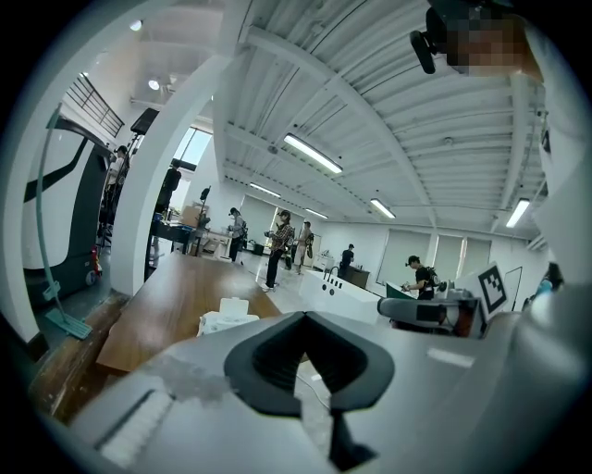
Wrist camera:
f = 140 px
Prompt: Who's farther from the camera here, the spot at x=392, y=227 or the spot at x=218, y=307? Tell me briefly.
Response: the spot at x=392, y=227

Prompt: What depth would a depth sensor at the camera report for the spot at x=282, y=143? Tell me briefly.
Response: Approximately 2.5 metres.

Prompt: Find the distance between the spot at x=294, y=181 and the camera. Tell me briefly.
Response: I'd say 4.1 metres.

